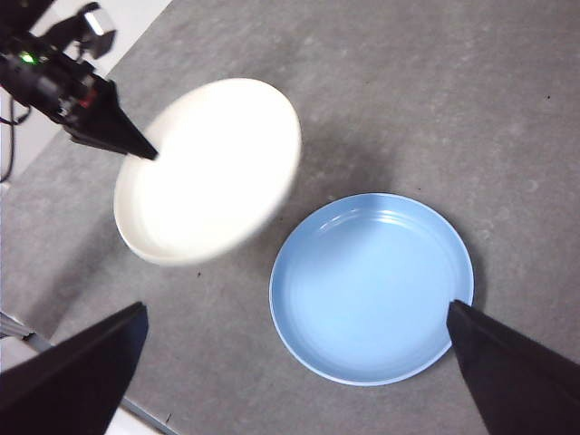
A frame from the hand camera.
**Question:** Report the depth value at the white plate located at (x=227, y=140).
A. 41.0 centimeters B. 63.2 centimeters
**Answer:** A. 41.0 centimeters

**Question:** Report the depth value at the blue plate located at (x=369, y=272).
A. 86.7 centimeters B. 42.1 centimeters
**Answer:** B. 42.1 centimeters

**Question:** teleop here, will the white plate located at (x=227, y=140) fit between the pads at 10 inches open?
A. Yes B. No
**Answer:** A. Yes

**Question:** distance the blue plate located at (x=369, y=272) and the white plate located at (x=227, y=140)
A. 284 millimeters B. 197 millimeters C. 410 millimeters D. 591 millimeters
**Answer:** B. 197 millimeters

